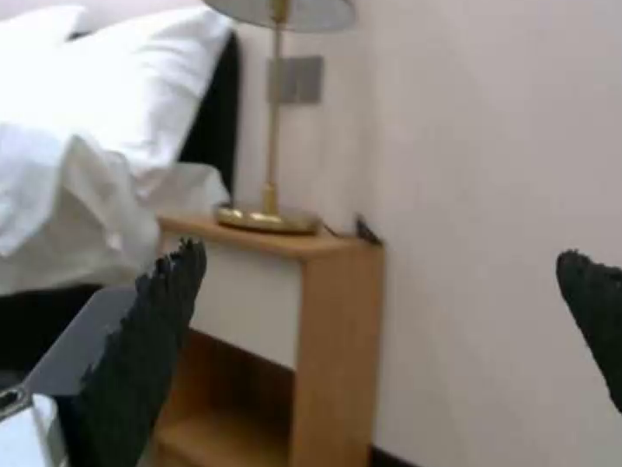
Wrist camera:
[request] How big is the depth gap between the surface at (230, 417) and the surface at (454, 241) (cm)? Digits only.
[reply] 14.2
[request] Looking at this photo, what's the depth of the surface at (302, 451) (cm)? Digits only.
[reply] 77.3
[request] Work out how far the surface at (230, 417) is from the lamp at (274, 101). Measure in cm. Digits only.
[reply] 58.8
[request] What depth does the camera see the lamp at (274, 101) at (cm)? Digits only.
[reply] 94.5
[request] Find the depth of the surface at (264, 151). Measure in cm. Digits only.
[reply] 123.2
